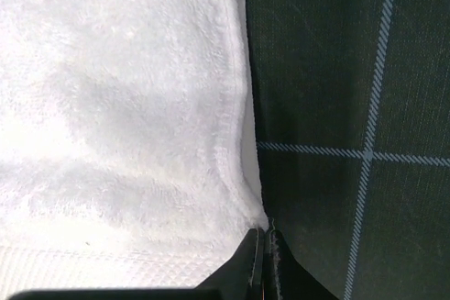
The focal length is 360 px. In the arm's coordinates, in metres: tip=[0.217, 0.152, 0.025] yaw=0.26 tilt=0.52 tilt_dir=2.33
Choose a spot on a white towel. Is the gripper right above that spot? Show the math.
White towel: pixel (111, 78)
Spot straight below the gripper: (273, 223)
Offset right in the picture ≈ -0.061 m
Offset up in the picture ≈ 0.062 m
Picture right, in the arm's axes = (cos(yaw), sin(yaw)) = (cos(0.26), sin(0.26)) = (0.966, 0.257)
Picture up, in the arm's axes = (-sin(yaw), cos(yaw)) = (-0.257, 0.966)
Move = offset right × picture right + offset up × picture up = -0.061 × (0.966, 0.257) + 0.062 × (-0.257, 0.966) = (-0.075, 0.044) m
Goal = tip + move = (0.217, 0.152) + (-0.075, 0.044) = (0.142, 0.196) m
Length of the move = √((-0.075)² + 0.044²) = 0.087 m
Lined up (within 0.02 m)? 0.087 ≥ 0.02, so no
